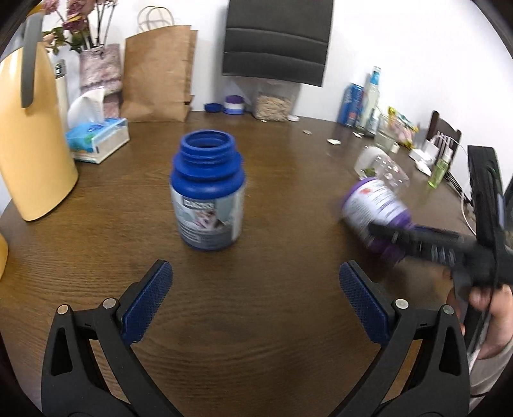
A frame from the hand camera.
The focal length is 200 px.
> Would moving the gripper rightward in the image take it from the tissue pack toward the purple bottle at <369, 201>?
Yes.
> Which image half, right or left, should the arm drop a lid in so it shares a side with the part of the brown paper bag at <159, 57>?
Left.
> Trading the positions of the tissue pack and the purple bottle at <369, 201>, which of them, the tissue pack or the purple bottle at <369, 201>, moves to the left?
The purple bottle.
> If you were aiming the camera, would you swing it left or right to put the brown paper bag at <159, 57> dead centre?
Left.
